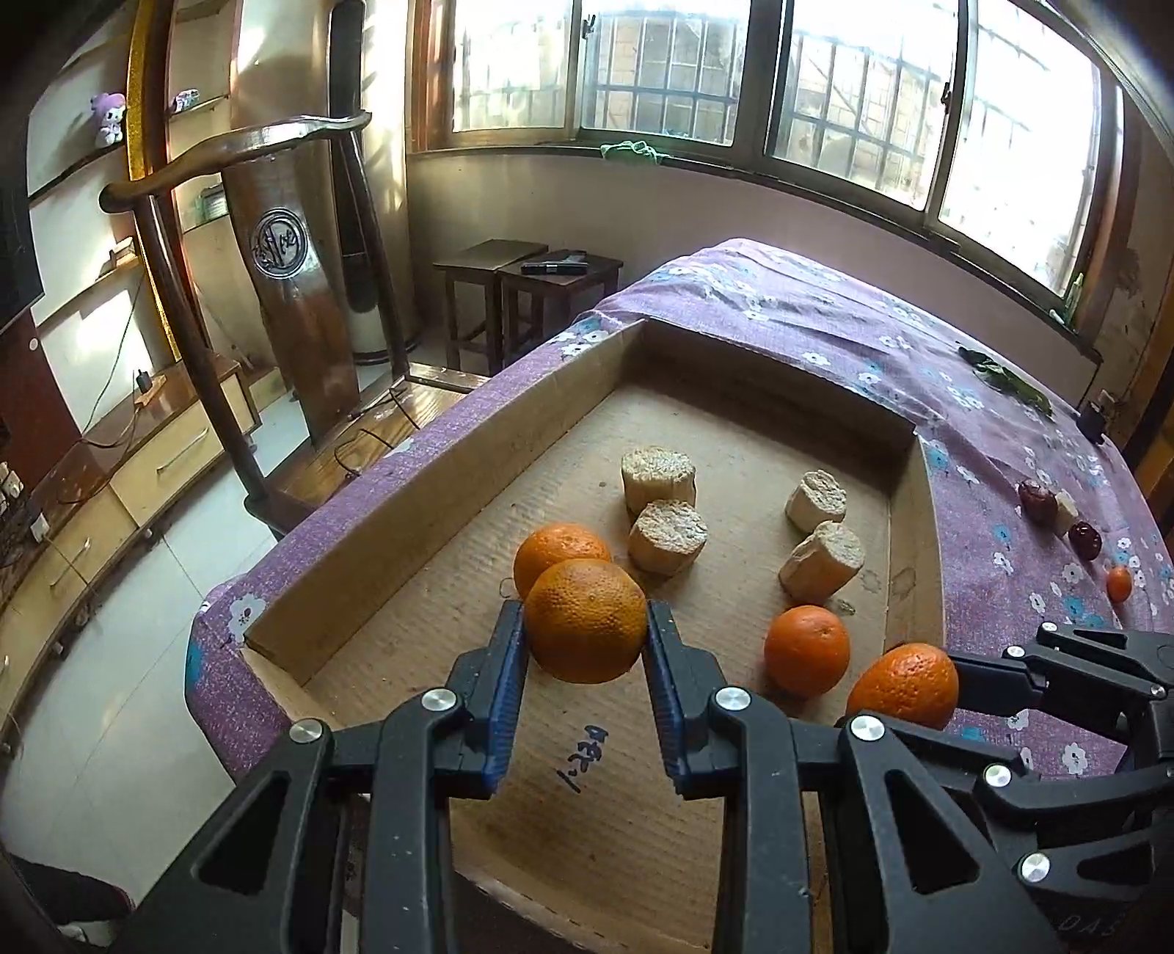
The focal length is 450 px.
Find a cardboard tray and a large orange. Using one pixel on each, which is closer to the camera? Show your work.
Cardboard tray: pixel (613, 862), depth ≈ 10.2 cm
Large orange: pixel (552, 544), depth ≈ 15.0 cm
Depths: 10.2 < 15.0
Closer: cardboard tray
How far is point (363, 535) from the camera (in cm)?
14.3
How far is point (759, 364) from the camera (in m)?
0.271
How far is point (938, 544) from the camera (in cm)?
16.2
